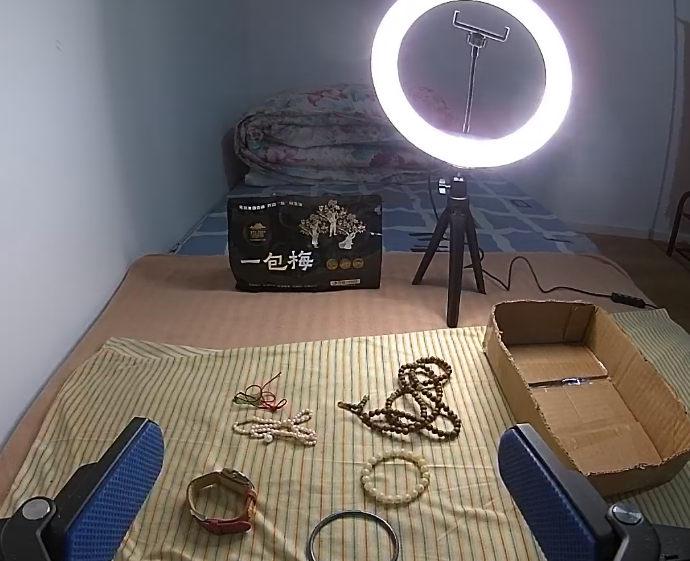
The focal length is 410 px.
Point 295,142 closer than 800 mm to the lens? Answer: No.
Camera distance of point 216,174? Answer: 1152 mm.
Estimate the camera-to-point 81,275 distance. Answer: 526 mm.
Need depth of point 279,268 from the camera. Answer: 617 mm.
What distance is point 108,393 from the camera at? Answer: 401 mm.
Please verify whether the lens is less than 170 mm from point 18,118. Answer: No.
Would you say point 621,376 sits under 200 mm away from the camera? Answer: No.
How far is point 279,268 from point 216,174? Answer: 676 mm.
